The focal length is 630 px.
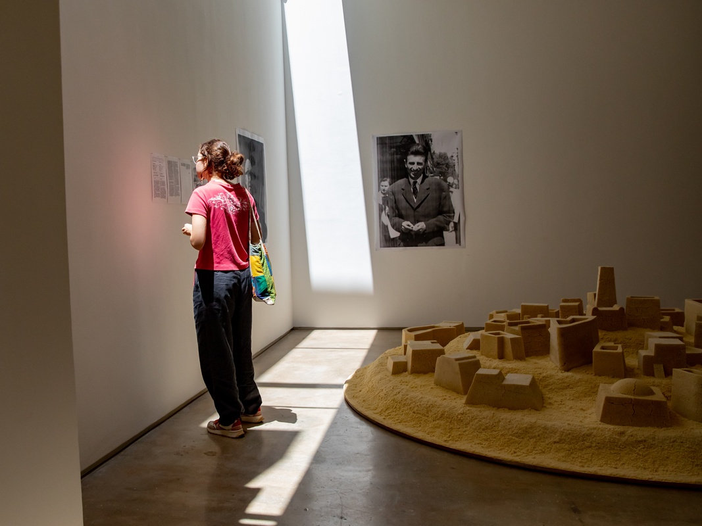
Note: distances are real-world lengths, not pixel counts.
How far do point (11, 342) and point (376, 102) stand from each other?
7311mm

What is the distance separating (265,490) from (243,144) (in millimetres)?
4336

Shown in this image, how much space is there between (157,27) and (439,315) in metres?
5.26

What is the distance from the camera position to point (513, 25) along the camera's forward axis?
325 inches

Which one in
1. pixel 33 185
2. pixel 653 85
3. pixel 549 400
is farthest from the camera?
pixel 653 85

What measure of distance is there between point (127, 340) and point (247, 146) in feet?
10.8

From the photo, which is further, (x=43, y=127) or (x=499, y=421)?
(x=499, y=421)

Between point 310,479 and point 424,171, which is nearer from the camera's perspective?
point 310,479

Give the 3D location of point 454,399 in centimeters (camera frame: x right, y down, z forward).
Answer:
(77, 101, 469)

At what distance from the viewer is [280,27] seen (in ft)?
28.7

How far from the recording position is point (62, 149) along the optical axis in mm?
2153

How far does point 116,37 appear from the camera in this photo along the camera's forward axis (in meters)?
4.37

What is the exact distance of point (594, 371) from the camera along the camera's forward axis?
4.64 m

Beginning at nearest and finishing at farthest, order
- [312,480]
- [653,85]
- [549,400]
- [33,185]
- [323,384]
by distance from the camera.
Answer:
[33,185] → [312,480] → [549,400] → [323,384] → [653,85]

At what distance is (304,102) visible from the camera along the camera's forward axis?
8861mm

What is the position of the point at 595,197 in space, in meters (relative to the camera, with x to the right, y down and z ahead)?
(3.18, -0.85, 8.22)

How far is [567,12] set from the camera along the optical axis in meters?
8.14

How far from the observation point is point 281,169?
341 inches

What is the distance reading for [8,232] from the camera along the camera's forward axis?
191 cm

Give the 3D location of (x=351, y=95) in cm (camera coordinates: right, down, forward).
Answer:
(1, -233, 874)

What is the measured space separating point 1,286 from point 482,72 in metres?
7.51

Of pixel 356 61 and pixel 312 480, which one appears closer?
pixel 312 480

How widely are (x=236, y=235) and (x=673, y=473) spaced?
3.15 m
